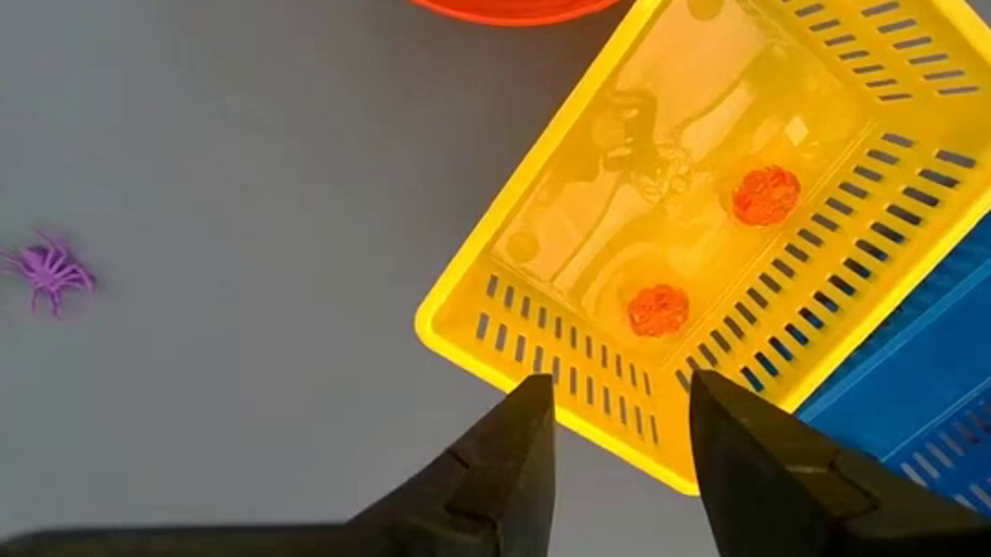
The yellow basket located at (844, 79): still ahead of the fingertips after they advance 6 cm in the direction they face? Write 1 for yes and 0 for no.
1
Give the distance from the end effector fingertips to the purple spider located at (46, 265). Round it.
21 cm
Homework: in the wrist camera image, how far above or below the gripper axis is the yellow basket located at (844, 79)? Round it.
Up 6 cm
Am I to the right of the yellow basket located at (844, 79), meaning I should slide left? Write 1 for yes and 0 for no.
0
